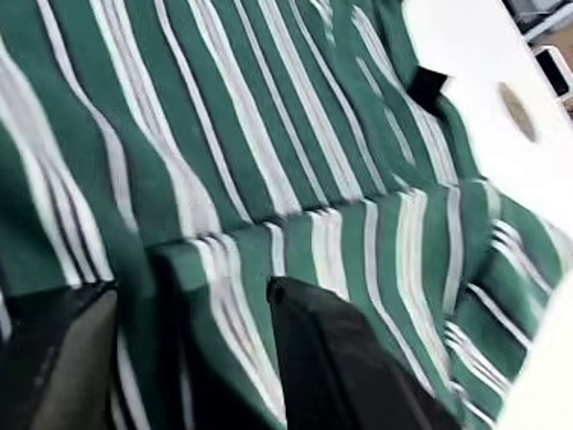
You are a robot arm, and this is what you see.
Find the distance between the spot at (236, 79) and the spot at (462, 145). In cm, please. 15.8
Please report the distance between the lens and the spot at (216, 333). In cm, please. 10.8
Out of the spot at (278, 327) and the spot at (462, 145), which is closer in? spot at (278, 327)
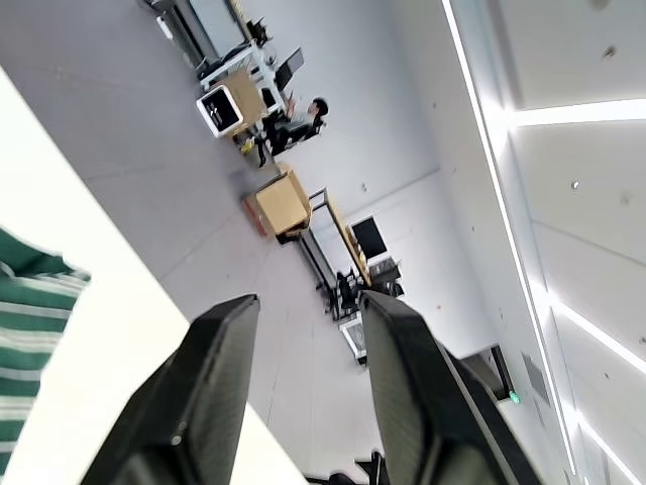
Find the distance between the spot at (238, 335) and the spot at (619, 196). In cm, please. 296.5
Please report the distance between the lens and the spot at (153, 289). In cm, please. 38.3
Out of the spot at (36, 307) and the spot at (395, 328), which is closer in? spot at (395, 328)
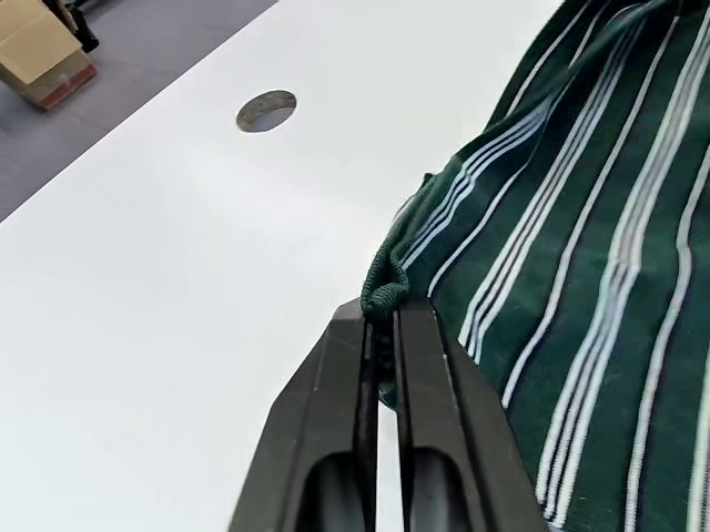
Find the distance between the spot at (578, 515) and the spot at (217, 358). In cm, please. 18.4
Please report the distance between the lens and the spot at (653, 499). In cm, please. 11.8
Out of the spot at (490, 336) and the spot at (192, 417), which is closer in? spot at (490, 336)
